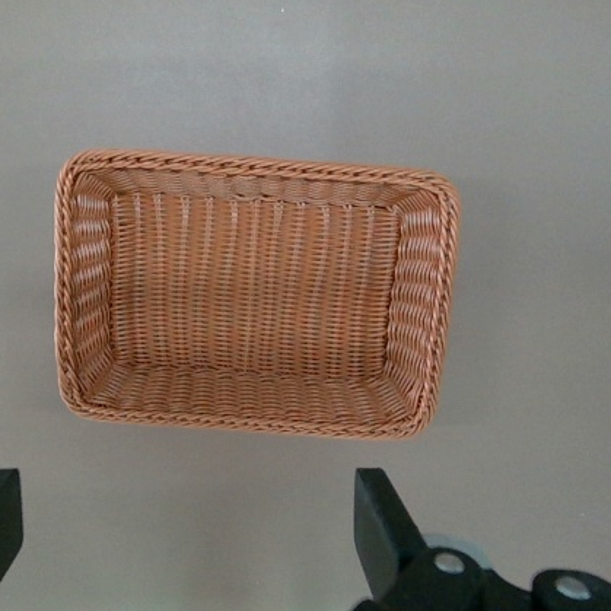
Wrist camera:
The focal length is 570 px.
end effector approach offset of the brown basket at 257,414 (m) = 0.34
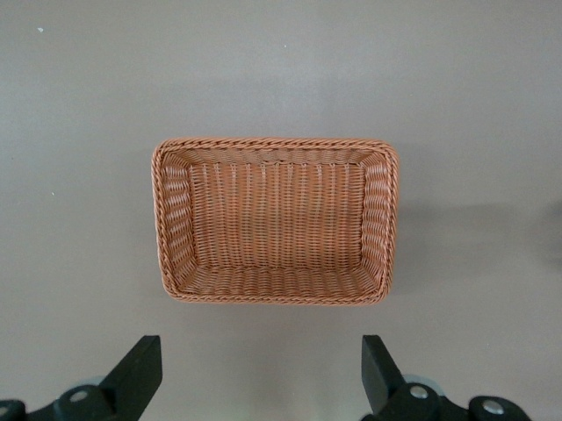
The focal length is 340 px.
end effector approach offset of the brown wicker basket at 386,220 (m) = 0.32
